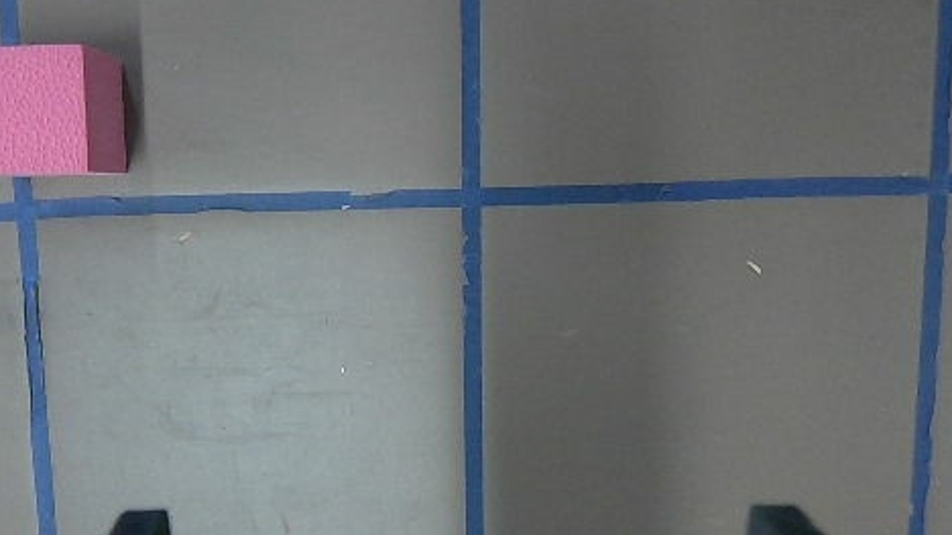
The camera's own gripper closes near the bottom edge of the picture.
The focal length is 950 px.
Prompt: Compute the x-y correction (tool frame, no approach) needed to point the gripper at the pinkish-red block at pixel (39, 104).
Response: 18.1 centimeters to the left / 6.6 centimeters up.

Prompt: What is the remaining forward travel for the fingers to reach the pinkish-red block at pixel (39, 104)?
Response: Roughly 30.0 centimeters.

